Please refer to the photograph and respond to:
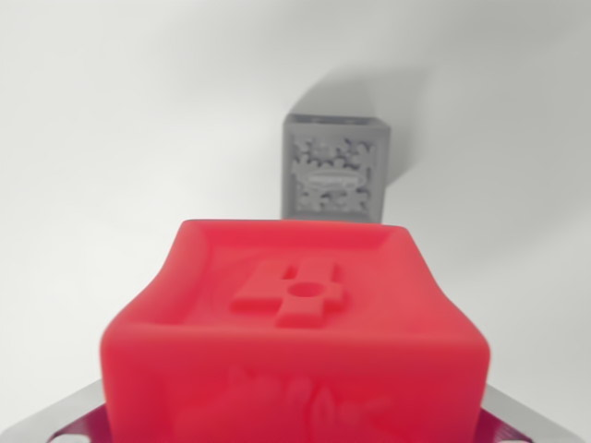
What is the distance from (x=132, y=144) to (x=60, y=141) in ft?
0.145

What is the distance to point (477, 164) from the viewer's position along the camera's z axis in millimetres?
293

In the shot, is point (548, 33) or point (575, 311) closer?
point (548, 33)

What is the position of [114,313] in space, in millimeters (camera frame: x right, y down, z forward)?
(-130, 63, 326)

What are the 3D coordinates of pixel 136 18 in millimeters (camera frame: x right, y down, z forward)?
(-95, -117, 271)

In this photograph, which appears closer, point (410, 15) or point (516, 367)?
point (410, 15)

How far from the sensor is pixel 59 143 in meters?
0.292

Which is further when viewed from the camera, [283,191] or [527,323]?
[527,323]

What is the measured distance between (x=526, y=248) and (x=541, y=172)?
0.051 metres

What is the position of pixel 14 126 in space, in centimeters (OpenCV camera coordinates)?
(-17.7, -5.9, 28.9)

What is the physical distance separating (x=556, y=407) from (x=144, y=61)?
369 mm

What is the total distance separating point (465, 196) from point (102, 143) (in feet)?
0.757

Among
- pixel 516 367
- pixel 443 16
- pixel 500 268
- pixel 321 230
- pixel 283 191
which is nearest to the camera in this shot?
pixel 321 230

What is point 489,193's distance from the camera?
0.298 m

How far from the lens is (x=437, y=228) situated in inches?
12.02

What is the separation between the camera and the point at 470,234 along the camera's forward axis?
30.6cm

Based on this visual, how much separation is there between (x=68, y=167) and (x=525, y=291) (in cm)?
31.0

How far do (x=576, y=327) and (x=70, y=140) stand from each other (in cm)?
35.7

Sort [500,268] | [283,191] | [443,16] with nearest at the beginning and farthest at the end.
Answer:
[283,191], [443,16], [500,268]

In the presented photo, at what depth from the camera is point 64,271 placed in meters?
0.317

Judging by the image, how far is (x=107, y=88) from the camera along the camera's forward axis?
0.925 ft

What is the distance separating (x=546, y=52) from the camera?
0.273m

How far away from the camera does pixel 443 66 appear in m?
0.276
